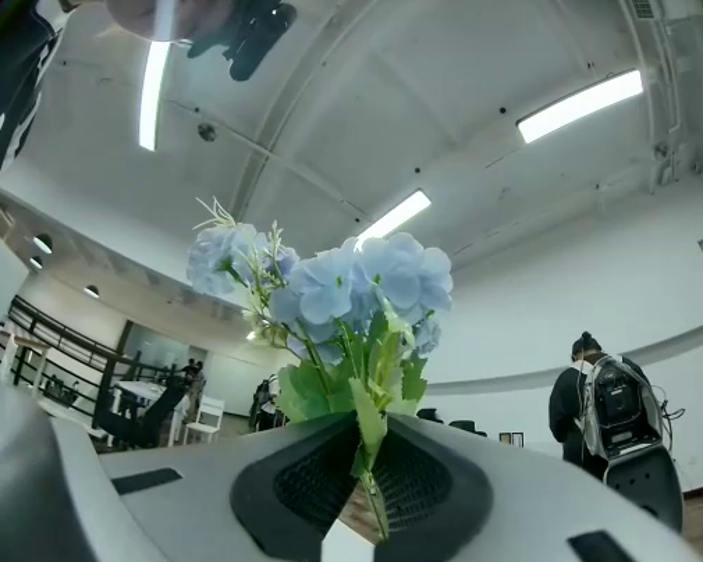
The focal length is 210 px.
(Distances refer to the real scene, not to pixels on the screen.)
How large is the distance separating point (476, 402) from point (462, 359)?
545 millimetres

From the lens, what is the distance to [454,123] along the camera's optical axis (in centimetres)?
163.4

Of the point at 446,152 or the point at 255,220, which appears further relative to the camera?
the point at 255,220

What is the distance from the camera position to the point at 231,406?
429.5cm

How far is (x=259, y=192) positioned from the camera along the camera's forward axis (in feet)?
8.624

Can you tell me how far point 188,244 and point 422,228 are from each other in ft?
10.523

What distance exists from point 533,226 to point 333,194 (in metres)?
2.378

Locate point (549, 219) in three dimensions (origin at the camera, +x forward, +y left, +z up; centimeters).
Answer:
(184.9, -228.3, 80.4)

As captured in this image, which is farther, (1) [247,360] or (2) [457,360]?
(1) [247,360]

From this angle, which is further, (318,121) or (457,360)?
(457,360)

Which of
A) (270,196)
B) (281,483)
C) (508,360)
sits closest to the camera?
(281,483)

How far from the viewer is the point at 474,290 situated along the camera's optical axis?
8.269 ft

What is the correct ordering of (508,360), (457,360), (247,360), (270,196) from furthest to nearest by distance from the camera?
(247,360), (270,196), (457,360), (508,360)

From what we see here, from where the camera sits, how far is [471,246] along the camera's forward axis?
2.528 meters

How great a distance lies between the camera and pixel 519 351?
1739mm

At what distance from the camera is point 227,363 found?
183.44 inches

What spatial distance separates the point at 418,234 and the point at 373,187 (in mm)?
884

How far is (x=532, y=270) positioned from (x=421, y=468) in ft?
9.222

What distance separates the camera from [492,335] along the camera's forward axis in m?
2.069

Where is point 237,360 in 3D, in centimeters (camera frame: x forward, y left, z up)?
(480.9, 294.4, -196.5)

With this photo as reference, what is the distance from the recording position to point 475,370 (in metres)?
2.053

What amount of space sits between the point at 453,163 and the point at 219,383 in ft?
20.241

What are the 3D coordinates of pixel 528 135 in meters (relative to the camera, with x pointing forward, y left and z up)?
(1.084, -1.237, 1.107)
